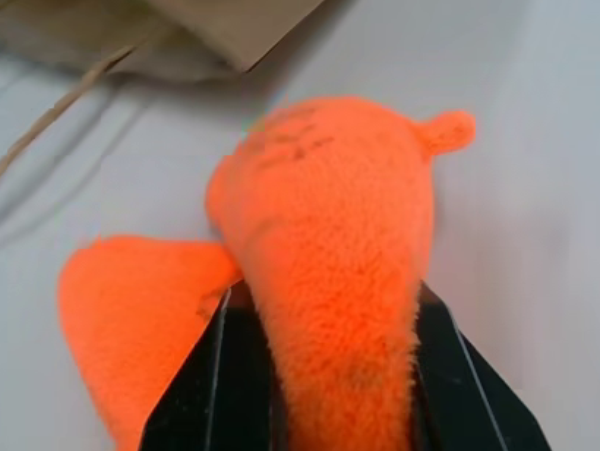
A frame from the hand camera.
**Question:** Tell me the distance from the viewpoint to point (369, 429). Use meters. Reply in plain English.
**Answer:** The z-distance from the camera to point (369, 429) is 0.062 m.

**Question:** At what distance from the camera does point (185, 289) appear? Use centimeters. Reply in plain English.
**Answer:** Looking through the camera, point (185, 289) is about 10.7 cm away.

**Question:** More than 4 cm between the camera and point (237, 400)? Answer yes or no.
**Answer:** Yes

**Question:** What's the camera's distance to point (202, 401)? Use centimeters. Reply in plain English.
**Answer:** The estimated depth of point (202, 401) from the camera is 6.1 cm.

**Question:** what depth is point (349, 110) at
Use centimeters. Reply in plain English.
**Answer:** The camera is separated from point (349, 110) by 10.3 cm.

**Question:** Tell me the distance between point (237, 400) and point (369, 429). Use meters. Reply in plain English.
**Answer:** From point (237, 400) to point (369, 429) it is 0.014 m.

